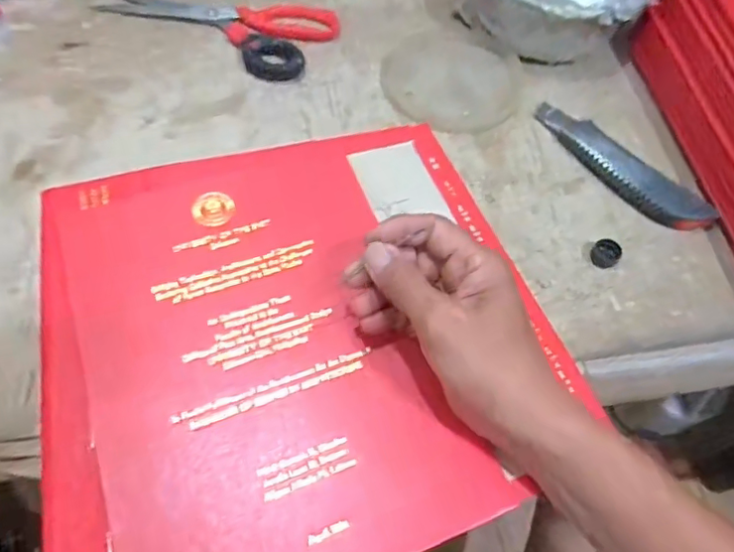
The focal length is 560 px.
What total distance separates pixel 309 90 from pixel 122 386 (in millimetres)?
289

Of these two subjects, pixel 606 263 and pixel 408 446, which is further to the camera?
pixel 606 263

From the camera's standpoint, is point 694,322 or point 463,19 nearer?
point 694,322

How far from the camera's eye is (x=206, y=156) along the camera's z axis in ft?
1.462

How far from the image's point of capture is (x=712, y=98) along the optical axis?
0.426 m

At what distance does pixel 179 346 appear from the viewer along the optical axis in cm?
35.3

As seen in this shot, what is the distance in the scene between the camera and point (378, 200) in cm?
42.8

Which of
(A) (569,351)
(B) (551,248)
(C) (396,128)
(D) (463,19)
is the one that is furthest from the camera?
(D) (463,19)

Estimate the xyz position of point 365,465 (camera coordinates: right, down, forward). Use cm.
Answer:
(-0.1, 11.1, 32.8)

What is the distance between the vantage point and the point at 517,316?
0.312m

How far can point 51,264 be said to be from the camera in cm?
39.0

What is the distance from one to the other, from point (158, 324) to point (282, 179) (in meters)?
0.141

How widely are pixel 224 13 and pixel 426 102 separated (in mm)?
210

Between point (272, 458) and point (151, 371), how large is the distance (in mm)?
93

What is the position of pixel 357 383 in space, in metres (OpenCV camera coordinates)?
(-0.006, 0.067, 0.350)

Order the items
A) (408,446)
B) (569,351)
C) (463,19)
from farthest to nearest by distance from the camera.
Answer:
(463,19) → (569,351) → (408,446)

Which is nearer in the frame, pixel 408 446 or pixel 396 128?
pixel 408 446

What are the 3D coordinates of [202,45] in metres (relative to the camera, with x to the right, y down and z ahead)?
(-0.148, -0.208, 0.504)

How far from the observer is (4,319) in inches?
14.64

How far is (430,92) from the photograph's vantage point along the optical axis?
488 mm

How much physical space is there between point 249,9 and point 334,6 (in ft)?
0.270

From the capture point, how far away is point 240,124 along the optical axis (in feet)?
1.526

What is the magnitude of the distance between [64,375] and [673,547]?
35.8 cm
